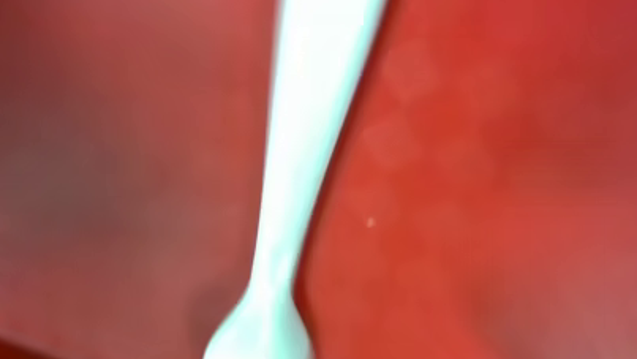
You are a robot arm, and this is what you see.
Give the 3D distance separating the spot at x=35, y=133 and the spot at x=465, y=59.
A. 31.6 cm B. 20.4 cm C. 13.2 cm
C. 13.2 cm
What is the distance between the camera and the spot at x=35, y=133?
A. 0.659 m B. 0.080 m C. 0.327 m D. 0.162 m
D. 0.162 m
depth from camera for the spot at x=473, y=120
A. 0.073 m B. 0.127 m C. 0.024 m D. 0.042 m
B. 0.127 m
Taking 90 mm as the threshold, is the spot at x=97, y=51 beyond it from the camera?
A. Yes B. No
A. Yes
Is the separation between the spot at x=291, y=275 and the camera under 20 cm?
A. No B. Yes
B. Yes
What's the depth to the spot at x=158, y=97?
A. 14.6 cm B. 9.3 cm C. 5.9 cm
A. 14.6 cm
